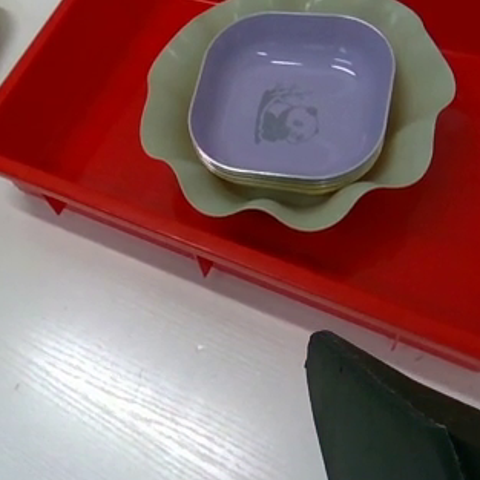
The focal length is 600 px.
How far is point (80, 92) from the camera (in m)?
0.566
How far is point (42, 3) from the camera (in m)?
0.652
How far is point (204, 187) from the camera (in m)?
0.442
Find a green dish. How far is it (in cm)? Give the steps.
Position in the image: (425, 78)
Endpoints: (172, 168), (428, 35)
Apparent size = √((428 - 172)² + (168 - 35)²) = 288 px
Physical size ≈ 21.1 cm
Distance = focal length × physical size / apparent size = 600 × 21.1 / 288 = 44.0 cm
